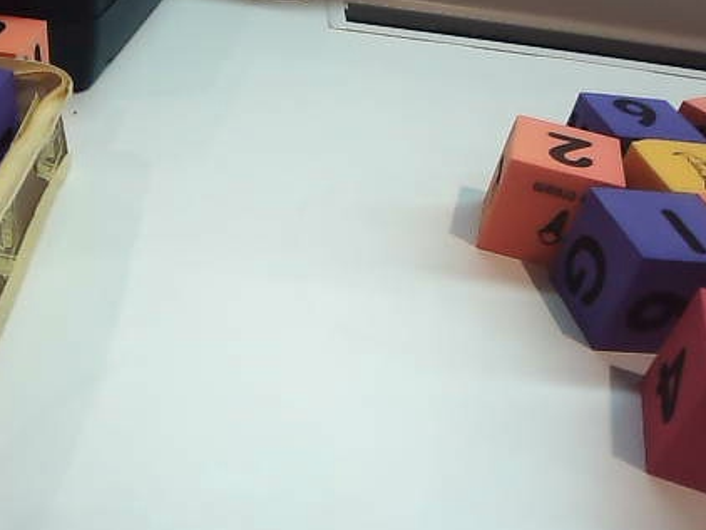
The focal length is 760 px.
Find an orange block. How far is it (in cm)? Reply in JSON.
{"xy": [552, 161], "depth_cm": 34.6}
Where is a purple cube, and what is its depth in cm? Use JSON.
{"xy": [641, 249], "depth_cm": 29.8}
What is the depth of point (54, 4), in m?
0.415
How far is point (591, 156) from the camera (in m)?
0.355
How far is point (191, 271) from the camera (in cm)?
33.5
